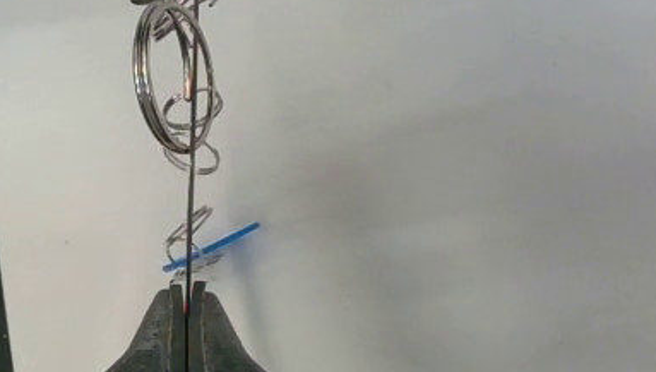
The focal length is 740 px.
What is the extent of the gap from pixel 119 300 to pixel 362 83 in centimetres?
15.7

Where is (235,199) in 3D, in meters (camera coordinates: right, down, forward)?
(-0.043, 0.006, 0.333)

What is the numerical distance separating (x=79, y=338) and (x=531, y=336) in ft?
0.636

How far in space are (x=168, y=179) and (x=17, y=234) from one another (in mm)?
72

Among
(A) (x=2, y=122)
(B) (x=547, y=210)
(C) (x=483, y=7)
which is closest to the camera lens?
(A) (x=2, y=122)

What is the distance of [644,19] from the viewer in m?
0.416

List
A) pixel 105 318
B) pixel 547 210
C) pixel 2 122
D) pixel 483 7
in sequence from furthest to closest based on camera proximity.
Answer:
pixel 483 7 > pixel 547 210 > pixel 2 122 > pixel 105 318

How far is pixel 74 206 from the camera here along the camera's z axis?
31.7 cm

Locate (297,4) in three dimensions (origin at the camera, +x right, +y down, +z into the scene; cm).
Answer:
(-1.7, -9.1, 38.1)

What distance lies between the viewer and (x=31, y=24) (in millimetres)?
348

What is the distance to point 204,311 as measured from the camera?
130 mm

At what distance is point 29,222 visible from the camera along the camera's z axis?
31.0 centimetres

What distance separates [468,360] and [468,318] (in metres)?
0.019

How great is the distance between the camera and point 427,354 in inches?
12.71

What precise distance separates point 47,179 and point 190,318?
0.730 feet

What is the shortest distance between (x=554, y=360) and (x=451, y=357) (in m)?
0.044

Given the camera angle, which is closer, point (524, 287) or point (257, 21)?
point (524, 287)

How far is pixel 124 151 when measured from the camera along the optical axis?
33.2 cm

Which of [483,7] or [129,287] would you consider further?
[483,7]

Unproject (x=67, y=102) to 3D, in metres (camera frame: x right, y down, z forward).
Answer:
(-0.123, -0.040, 0.336)

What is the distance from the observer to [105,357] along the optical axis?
29.5 cm

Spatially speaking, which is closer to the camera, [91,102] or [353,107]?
[91,102]

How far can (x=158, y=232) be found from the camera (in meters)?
0.320
